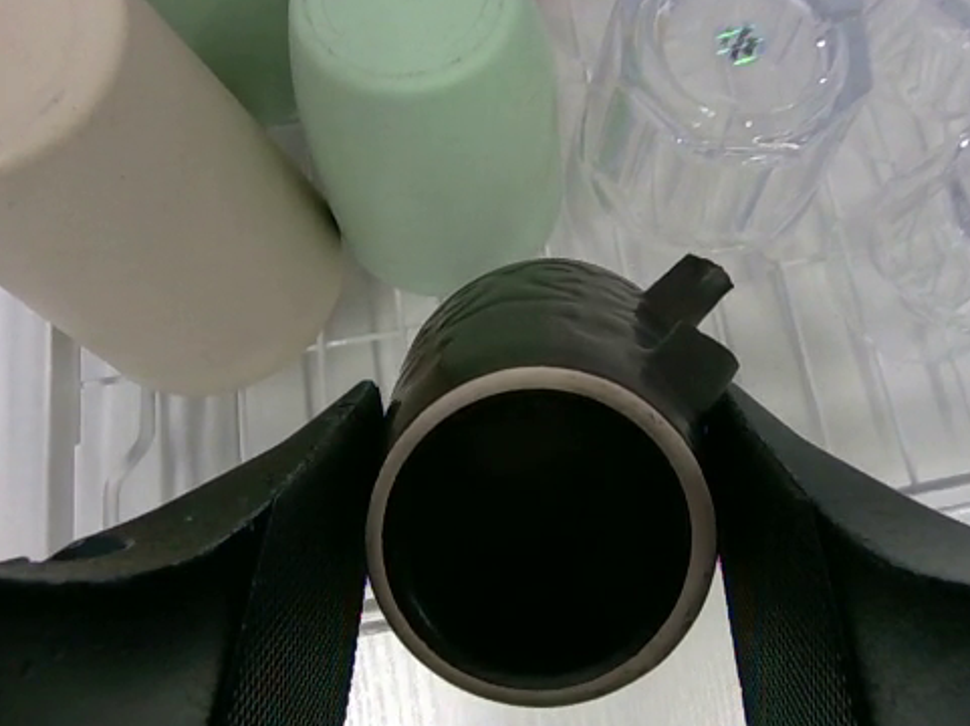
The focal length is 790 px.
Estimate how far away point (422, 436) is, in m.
0.11
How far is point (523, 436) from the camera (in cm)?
12.1
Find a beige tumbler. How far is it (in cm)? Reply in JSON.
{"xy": [77, 156], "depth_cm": 15.7}
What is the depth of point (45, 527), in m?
0.28
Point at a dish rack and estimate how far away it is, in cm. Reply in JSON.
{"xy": [63, 446], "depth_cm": 29.3}
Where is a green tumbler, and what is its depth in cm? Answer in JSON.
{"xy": [422, 55], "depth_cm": 18.4}
